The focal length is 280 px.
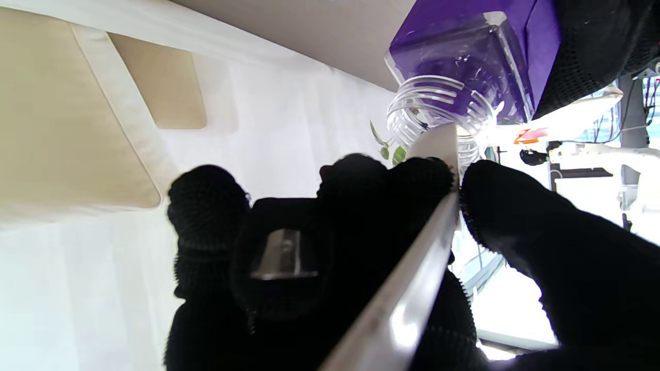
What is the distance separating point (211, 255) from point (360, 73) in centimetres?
63.6

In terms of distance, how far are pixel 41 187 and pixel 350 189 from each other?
0.326 metres

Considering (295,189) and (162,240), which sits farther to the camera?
(295,189)

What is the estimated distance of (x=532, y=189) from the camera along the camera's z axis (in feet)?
0.234

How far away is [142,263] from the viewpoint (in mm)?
302

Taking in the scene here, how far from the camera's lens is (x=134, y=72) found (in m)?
0.331

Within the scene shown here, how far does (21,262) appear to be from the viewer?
0.234 metres

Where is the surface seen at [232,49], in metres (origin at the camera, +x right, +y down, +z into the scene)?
(-0.156, -0.200, 0.420)

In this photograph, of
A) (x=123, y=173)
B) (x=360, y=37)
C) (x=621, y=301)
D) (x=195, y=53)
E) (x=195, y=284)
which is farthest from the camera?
(x=360, y=37)

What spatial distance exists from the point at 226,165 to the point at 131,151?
0.117 m

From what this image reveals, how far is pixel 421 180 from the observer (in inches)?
3.04

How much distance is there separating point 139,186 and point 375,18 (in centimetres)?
39.8

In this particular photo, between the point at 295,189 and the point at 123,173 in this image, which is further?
the point at 295,189

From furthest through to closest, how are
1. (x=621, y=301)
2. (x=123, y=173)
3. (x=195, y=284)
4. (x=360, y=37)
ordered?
(x=360, y=37) > (x=123, y=173) > (x=195, y=284) > (x=621, y=301)

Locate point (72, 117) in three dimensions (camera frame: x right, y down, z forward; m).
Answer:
(-0.265, -0.065, 0.279)

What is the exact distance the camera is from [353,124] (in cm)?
64.6

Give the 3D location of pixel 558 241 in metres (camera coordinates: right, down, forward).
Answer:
(0.049, 0.013, 0.061)

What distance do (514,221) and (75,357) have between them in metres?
0.362

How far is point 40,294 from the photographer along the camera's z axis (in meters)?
0.239

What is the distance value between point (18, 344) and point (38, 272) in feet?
0.186

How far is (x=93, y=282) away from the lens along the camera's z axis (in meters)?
0.266

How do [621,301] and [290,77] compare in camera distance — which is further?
[290,77]

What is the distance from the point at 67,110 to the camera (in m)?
0.276
